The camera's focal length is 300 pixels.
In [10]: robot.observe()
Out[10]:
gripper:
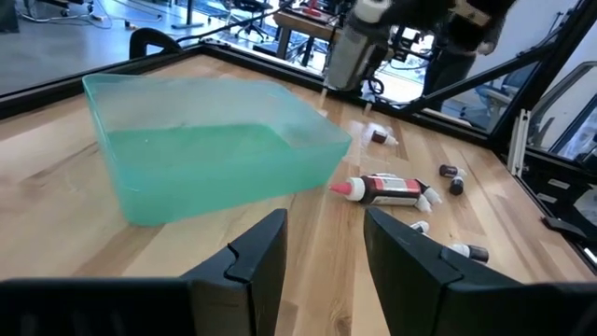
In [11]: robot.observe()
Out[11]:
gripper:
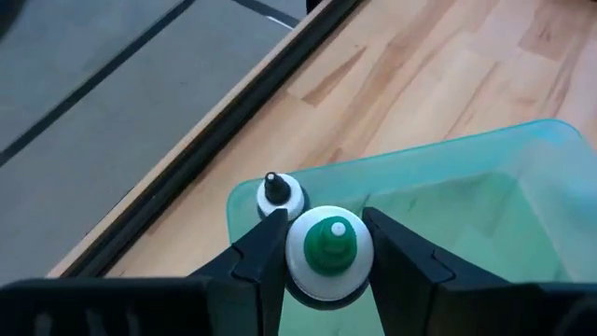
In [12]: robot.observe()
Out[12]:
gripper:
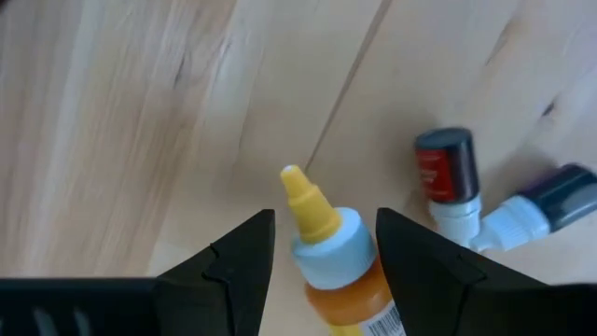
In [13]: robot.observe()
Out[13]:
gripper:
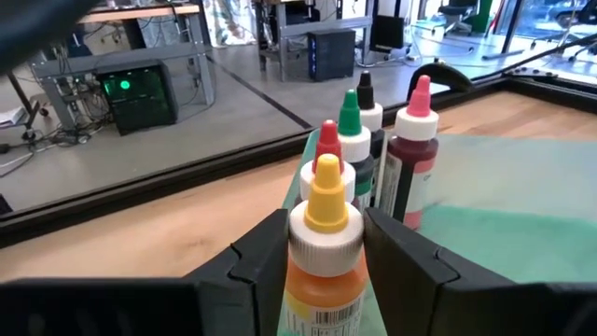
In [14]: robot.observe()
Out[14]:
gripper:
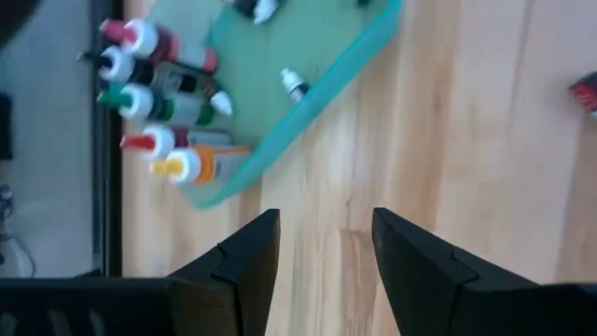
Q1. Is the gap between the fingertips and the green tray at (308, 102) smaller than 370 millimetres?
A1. yes

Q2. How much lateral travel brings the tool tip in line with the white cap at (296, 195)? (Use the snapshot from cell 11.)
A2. left 13 millimetres

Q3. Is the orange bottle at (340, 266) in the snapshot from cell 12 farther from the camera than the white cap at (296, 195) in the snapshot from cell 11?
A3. no

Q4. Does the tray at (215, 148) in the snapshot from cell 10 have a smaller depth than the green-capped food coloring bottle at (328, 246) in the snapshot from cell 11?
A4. no

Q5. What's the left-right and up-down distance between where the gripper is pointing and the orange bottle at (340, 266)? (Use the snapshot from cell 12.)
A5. right 3 millimetres and down 9 millimetres

